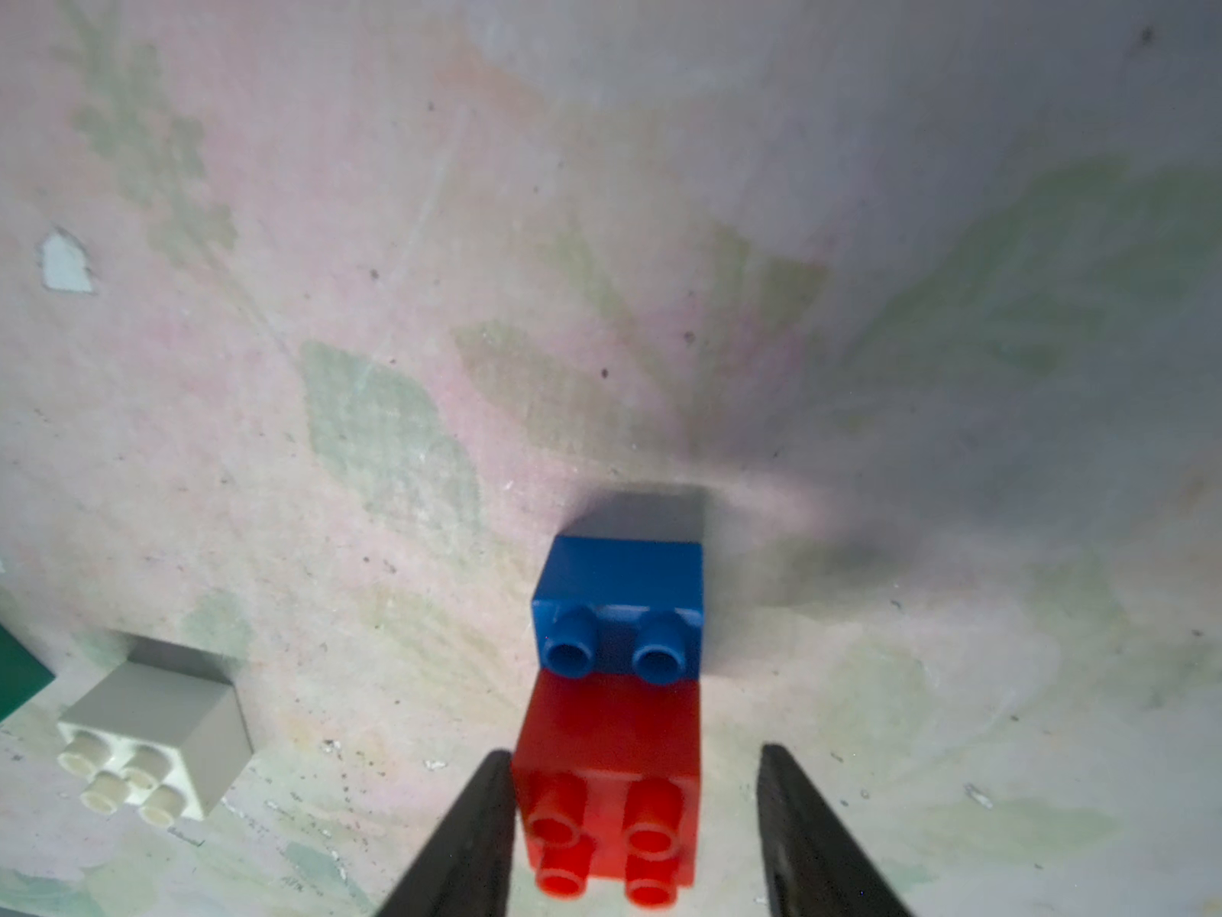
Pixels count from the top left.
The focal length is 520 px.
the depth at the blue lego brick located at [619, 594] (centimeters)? 9.5 cm.
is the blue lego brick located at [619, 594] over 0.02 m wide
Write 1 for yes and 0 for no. 1
